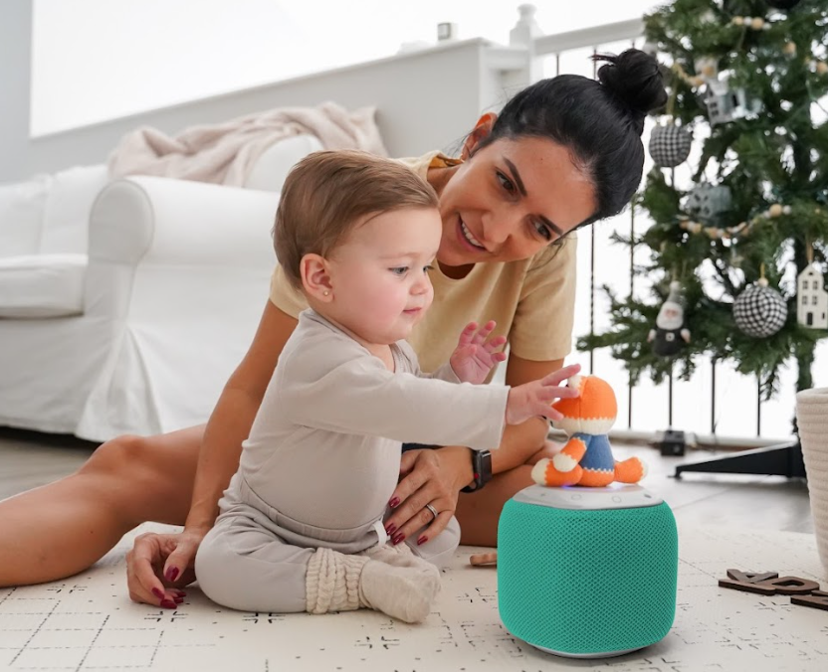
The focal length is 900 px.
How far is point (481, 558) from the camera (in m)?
1.261
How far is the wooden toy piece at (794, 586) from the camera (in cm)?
114.4
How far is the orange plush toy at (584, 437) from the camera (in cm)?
90.6
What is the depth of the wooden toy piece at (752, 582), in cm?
116.6
